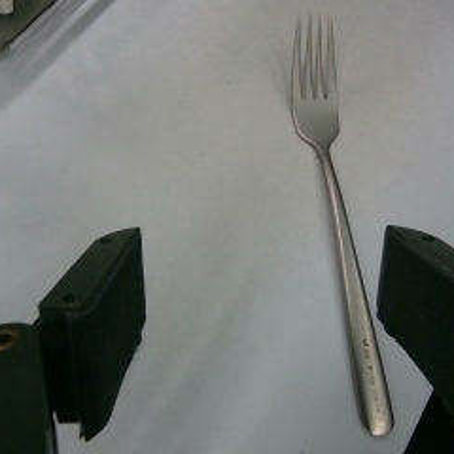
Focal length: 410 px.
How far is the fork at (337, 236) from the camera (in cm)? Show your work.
Real size: about 20.0 cm
Endpoints: (306, 31), (367, 428)
Size in pixels = sqrt((367 - 306)^2 + (428 - 31)^2) = 402 px
Depth = focal length * real size / size in pixels = 410 * 20.0 / 402 = 20.4 cm
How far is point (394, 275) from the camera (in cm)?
9.6
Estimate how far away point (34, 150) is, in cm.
19.5
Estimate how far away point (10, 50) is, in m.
0.211
